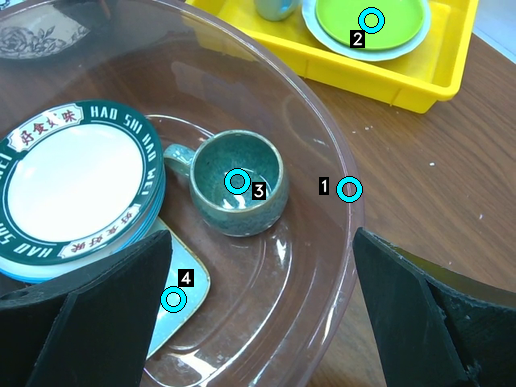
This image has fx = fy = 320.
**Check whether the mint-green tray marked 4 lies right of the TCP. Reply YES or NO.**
NO

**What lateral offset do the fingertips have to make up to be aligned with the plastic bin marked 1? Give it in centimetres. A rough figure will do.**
Right by 6 cm

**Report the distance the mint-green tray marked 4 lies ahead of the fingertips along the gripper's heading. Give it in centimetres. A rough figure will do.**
5 cm

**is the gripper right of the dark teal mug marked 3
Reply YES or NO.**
YES

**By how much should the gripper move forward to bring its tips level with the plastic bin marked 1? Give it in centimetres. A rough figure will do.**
7 cm

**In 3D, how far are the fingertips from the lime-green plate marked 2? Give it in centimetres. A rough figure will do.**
43 cm

